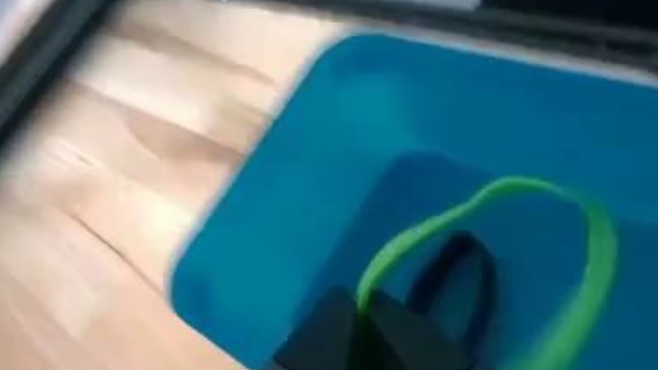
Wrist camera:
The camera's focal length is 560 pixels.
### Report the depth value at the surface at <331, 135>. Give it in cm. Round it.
24 centimetres.

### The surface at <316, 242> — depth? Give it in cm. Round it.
24 centimetres.

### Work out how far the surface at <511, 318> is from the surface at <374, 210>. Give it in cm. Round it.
8 centimetres.

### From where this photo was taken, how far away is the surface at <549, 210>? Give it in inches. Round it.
9 inches.

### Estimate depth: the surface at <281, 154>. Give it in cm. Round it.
22 centimetres.

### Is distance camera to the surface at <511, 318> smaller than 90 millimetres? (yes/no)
No.

